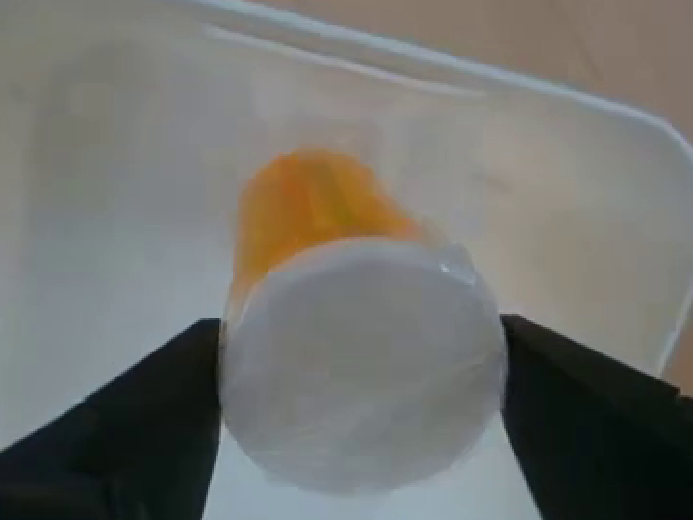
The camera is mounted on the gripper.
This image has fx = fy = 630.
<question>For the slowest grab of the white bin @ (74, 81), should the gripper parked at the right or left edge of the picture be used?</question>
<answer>right</answer>
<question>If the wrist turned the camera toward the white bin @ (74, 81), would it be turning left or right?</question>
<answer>left</answer>
